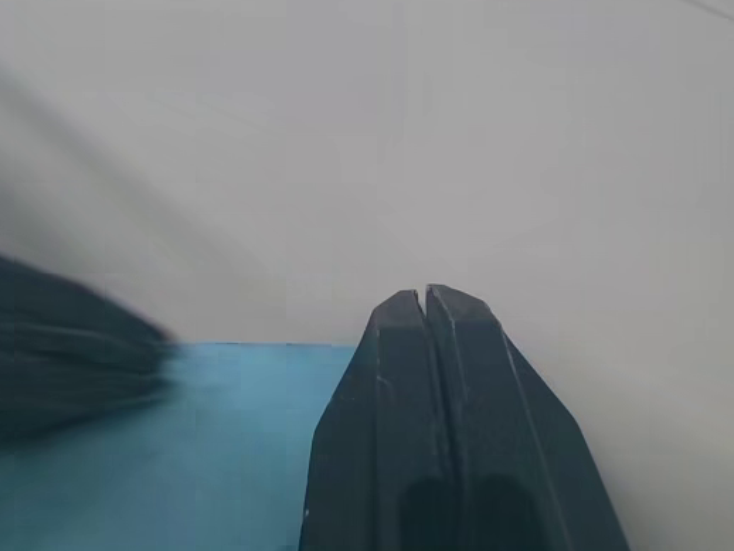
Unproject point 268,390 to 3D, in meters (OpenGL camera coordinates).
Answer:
(-0.017, -0.019, -0.096)

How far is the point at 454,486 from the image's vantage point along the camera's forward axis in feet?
0.20

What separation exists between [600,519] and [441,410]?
0.02 m

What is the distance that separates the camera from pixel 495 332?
7.5 cm

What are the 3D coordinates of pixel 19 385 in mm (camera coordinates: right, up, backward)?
(-48, -15, -78)

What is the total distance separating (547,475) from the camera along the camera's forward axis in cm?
5.9

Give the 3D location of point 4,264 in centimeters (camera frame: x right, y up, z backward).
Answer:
(-5.3, 0.2, -8.2)

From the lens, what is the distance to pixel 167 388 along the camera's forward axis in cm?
9.6

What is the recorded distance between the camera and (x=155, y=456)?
0.09m

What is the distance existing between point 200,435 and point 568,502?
5.9 cm

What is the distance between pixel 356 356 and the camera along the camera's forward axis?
0.07m

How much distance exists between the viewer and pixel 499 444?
6.1 centimetres

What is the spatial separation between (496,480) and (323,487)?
18 millimetres

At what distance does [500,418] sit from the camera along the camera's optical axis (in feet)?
0.21

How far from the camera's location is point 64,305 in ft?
0.27
